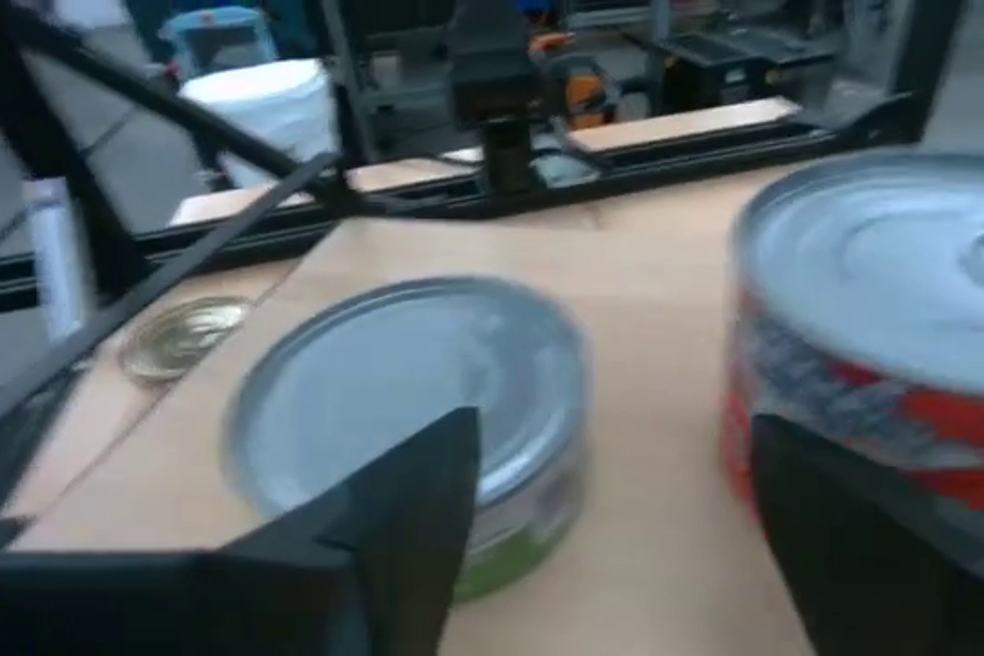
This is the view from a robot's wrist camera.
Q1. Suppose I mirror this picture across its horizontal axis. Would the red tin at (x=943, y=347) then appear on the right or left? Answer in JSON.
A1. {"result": "right"}

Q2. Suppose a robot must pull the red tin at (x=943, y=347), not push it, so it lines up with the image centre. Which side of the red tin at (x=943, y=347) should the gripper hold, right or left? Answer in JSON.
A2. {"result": "left"}

